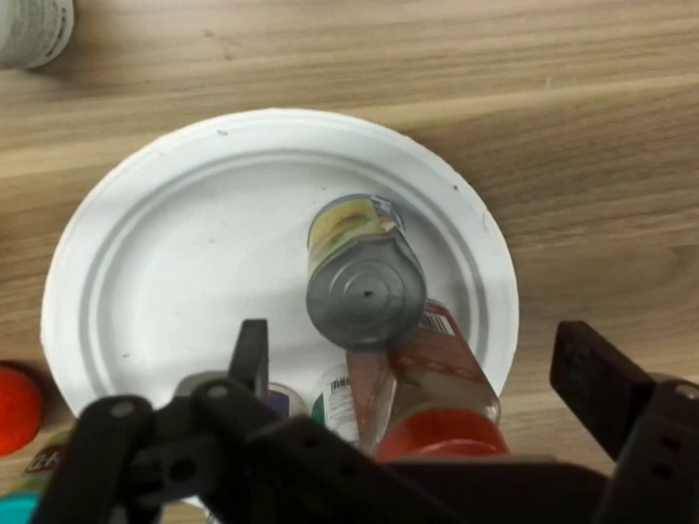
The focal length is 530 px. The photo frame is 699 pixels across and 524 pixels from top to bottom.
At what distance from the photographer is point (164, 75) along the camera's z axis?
0.22m

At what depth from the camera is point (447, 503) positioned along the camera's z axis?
87mm

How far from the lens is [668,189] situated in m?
0.26

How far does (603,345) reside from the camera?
142 mm

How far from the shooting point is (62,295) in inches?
8.90

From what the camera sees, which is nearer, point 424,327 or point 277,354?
point 424,327

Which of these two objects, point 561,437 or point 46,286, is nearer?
point 46,286

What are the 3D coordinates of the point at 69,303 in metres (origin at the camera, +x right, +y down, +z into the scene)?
(-0.124, 0.019, 0.229)

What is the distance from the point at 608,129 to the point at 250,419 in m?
0.21

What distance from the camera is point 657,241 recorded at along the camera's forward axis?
26.6cm

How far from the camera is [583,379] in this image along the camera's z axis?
0.15 metres

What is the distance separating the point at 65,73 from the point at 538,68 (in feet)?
0.64

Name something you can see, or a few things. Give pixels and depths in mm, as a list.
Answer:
- red-capped brown bottle [425,386]: 188 mm

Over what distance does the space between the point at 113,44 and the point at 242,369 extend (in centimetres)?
15.8

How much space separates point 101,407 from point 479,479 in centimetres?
7.2

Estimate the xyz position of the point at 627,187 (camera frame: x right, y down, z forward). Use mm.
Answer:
(126, -34, 254)

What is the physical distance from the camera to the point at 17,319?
0.25 m
